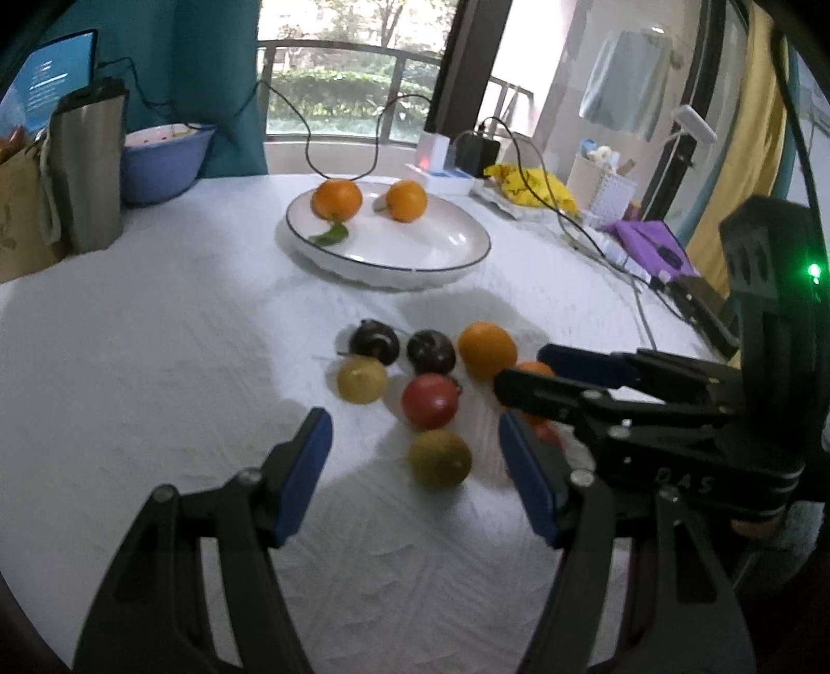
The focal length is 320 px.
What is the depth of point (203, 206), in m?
0.275
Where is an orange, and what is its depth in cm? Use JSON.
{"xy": [488, 349], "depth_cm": 17.3}
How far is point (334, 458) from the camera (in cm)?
13.3
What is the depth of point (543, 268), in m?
0.316
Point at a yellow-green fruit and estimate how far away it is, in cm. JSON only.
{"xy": [439, 454], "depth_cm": 12.4}
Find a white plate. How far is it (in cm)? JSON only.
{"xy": [430, 251], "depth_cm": 27.6}
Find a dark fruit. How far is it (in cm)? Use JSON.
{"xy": [430, 352], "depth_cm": 16.7}
